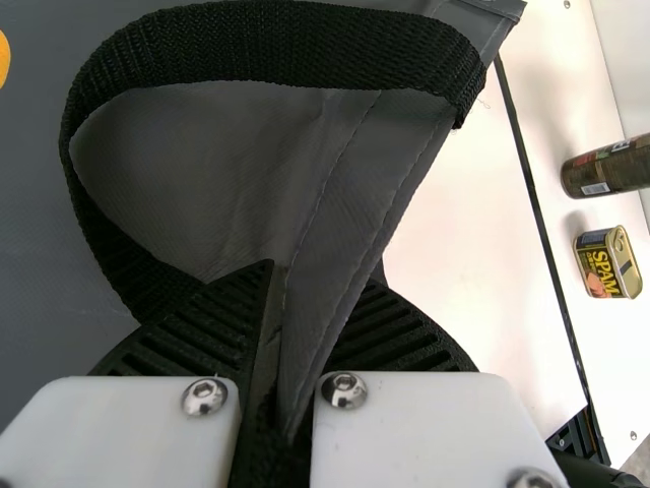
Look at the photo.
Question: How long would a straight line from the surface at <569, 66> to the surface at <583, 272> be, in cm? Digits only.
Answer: 32.5

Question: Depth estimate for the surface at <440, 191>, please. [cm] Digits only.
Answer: 43.9

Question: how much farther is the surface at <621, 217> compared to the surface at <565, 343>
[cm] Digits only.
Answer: 11.7

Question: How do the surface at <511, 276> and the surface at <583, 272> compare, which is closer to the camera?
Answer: surface at <511, 276>

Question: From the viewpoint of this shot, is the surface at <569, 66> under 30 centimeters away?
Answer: no

